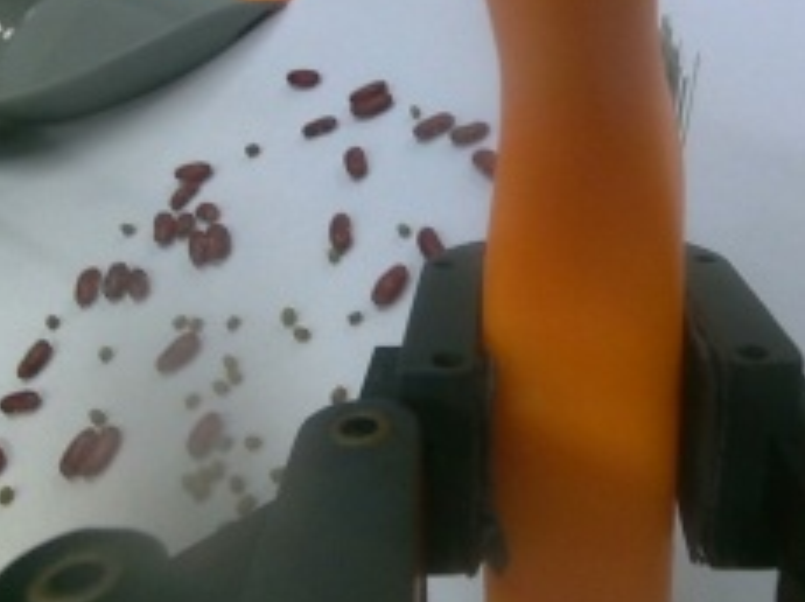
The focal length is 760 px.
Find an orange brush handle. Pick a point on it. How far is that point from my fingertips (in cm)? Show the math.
Where the fingertips would meet: at (562, 301), depth ≈ 11.2 cm
Orange brush handle: at (582, 267), depth ≈ 8.0 cm
Ahead = object depth - fingertip depth = 8.0 - 11.2 = -3.2 cm
Right of the fingertips ≈ 0.0 cm
Down from the fingertips ≈ -0.5 cm
Total distance = √(ahead² + right² + down²) = √((-3.2)² + 0.0² + (-0.5)²) = 3.2 cm
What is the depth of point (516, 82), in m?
0.08
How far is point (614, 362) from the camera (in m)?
0.08
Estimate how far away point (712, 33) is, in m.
0.29
